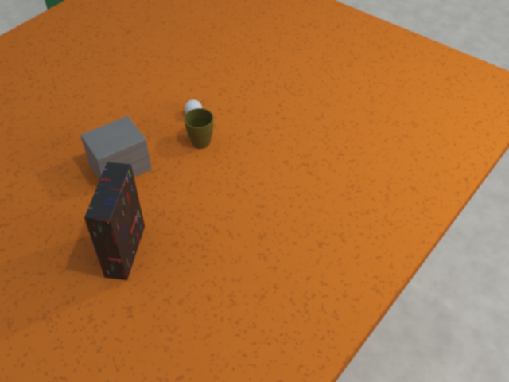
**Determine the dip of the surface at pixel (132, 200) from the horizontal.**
approximately 90 degrees

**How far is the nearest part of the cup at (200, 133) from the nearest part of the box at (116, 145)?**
approximately 7.0 centimetres

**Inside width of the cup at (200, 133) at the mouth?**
approximately 4.2 centimetres

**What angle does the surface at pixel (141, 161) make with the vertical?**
approximately 0 degrees

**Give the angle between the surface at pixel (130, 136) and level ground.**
approximately 0 degrees

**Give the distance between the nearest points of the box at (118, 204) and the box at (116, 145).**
approximately 7.3 centimetres

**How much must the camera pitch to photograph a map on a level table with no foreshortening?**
approximately 41 degrees

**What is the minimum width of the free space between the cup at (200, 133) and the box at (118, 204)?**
approximately 16.1 centimetres

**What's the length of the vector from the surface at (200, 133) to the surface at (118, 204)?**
approximately 23.5 centimetres

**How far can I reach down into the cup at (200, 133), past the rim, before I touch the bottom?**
approximately 4.6 centimetres

